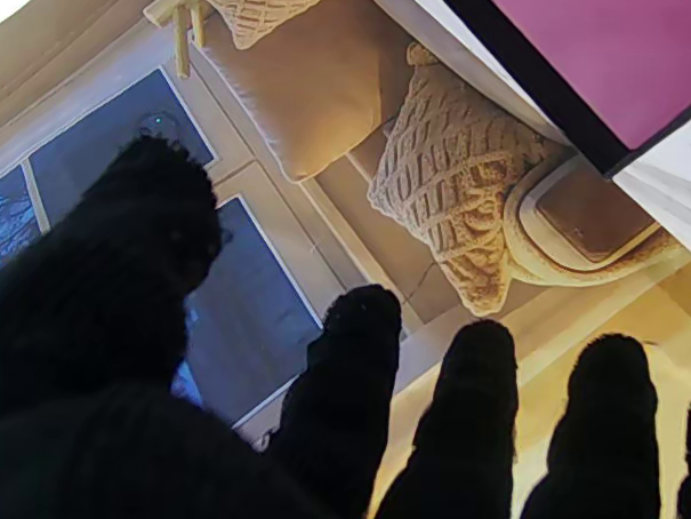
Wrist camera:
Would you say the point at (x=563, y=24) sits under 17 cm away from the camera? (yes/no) no
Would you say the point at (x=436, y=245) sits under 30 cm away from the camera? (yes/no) no
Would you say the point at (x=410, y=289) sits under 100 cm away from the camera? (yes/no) yes
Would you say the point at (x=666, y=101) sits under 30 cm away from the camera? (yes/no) yes
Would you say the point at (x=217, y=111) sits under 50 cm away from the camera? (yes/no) no
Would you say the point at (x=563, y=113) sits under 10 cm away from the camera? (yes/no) no
